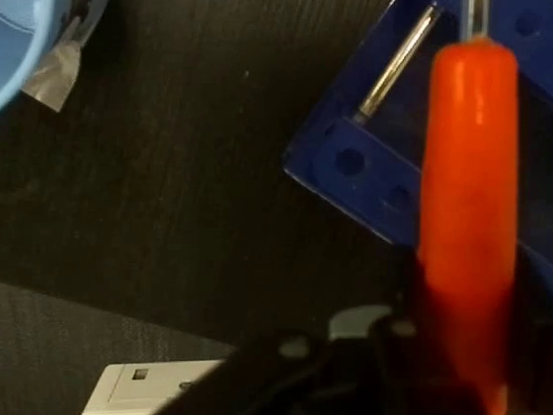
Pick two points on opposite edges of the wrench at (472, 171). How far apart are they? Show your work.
True span ≈ 2.1 cm
Edges: (422, 170), (518, 173)
Span in pixels = √((518 - 422)² + (173 - 170)²) = 96 px
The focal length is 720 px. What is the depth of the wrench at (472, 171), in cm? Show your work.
Depth = focal length × true span / span in pixels = 720 × 2.1 / 96 = 15.8 cm
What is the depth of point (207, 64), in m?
0.310
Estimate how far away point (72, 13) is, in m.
0.216
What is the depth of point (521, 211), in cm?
34.2
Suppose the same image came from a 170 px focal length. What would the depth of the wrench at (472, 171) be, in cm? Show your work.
Depth = focal length × true span / span in pixels = 170 × 2.1 / 96 = 3.7 cm
